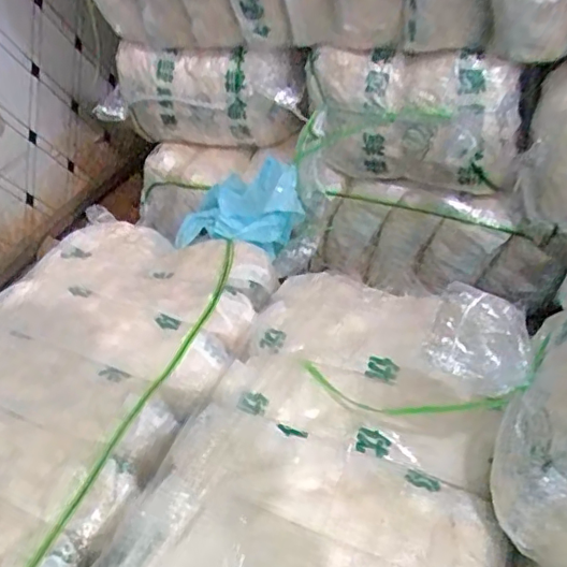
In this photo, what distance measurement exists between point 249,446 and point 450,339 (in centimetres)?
21.0

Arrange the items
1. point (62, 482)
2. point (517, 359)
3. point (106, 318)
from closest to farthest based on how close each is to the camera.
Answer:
1. point (517, 359)
2. point (62, 482)
3. point (106, 318)

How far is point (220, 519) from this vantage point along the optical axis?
44.4 cm

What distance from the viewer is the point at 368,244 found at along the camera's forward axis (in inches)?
32.13

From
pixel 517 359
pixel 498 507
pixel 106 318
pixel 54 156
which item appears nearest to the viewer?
pixel 517 359

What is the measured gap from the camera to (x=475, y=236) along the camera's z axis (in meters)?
0.753

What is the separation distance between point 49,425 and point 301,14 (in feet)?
1.714

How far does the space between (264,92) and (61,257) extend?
31.7 centimetres

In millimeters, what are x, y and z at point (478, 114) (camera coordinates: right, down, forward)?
(212, -184, 647)

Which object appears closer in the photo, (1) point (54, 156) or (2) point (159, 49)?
(2) point (159, 49)

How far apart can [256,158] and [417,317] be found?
1.235 ft

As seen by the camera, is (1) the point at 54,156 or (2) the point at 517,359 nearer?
(2) the point at 517,359

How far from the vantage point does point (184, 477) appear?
1.561 feet

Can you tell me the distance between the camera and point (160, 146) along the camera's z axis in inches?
34.83

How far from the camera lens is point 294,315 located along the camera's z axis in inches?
23.78

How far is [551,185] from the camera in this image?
64.8 cm

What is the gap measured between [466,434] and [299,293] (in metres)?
0.234

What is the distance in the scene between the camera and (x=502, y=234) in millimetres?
735

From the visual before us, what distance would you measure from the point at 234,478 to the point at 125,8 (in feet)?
2.000

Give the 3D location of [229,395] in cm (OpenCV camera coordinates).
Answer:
(-4.9, 10.2, 54.0)

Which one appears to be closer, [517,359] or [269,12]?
[517,359]

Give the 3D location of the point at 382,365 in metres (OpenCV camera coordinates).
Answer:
(0.091, 0.076, 0.549)

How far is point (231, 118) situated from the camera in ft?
2.583
